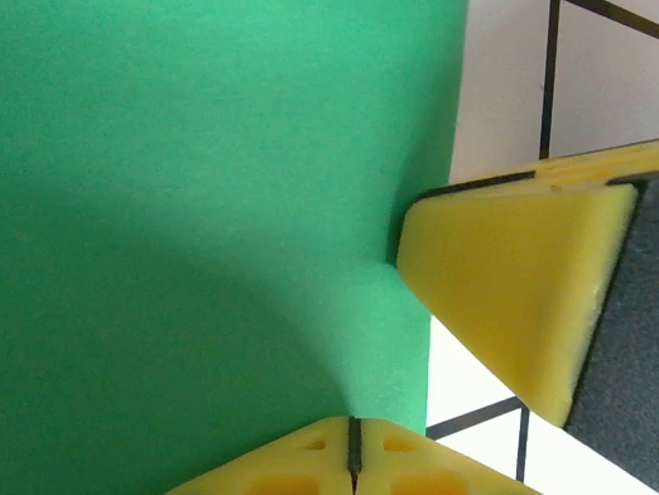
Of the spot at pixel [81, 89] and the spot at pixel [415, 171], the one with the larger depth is the spot at pixel [415, 171].
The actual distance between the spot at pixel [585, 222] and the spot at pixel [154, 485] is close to 7cm.
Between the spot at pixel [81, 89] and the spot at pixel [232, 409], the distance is 5cm.
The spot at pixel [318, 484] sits 7cm from the camera.
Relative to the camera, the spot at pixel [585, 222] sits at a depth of 6cm.
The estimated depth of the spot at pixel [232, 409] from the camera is 8cm.
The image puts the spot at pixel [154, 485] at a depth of 7cm.
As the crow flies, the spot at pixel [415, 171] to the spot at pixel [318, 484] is 6cm.
